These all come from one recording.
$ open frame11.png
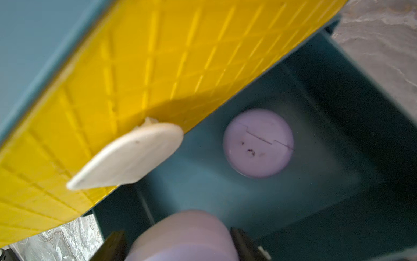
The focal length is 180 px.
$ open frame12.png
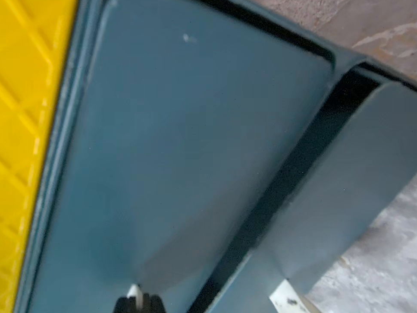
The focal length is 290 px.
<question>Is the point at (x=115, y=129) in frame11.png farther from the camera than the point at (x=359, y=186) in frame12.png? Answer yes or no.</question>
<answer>no</answer>
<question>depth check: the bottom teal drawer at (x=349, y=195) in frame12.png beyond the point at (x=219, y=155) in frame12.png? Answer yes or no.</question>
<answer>yes</answer>
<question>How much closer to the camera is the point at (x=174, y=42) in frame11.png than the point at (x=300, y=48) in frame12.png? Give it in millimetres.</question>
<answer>41 millimetres</answer>
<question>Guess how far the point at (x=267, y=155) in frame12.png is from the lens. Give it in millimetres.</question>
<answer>98 millimetres</answer>
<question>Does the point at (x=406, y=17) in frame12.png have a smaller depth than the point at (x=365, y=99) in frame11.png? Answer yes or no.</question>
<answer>no</answer>
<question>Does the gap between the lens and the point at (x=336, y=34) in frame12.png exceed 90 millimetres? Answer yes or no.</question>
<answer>yes</answer>
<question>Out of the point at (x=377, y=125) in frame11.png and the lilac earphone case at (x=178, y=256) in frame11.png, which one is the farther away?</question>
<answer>the point at (x=377, y=125) in frame11.png</answer>
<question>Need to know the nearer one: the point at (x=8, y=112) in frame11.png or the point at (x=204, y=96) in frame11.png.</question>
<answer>the point at (x=8, y=112) in frame11.png</answer>
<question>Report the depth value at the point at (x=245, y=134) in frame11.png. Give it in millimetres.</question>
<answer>144 millimetres</answer>
